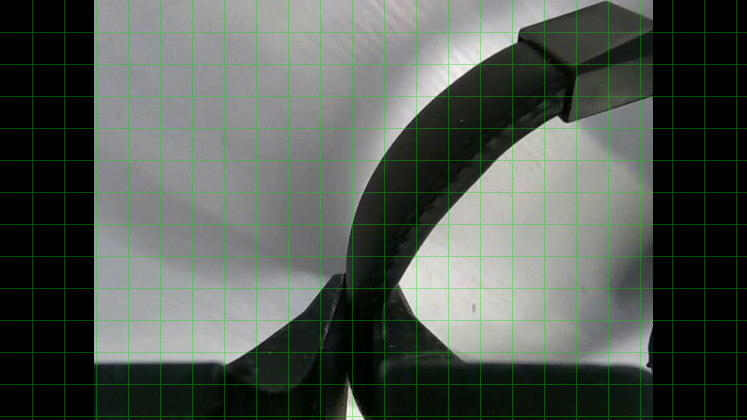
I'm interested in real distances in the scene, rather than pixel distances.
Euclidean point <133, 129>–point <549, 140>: 0.126 m
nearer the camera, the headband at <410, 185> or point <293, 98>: the headband at <410, 185>
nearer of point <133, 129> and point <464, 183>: point <464, 183>
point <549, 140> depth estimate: 0.154 m
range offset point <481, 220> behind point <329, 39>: 0.036 m
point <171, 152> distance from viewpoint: 0.131 m
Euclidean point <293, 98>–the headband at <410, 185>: 0.053 m
